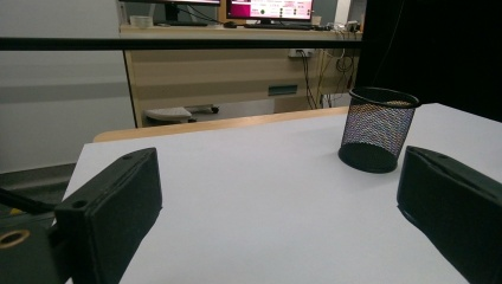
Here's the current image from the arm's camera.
the cup at (383, 108) width (real) = 7.7 cm
length estimate for the cup at (383, 108) = 12.7 cm
